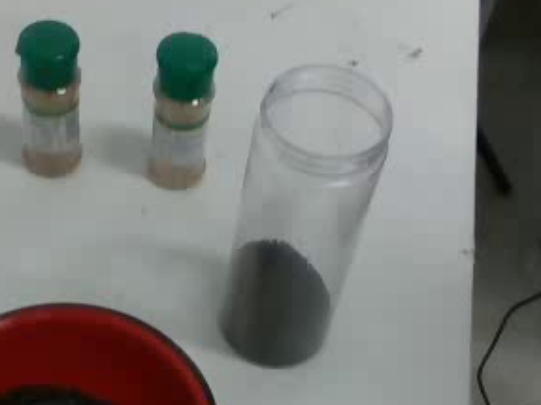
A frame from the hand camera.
Scanning this image right to left, as in Arabic, would you reach the red bowl near 97,351 before or after the centre?
Answer: after
If air were blown at the jar near 48,46 from the outside inward toward the photo's middle, which way would the jar near 48,46 be pushed, right or left?
Answer: right
For the quickest grab of the red bowl near 97,351, should the gripper parked at the left or right edge of the picture be used?
Answer: left
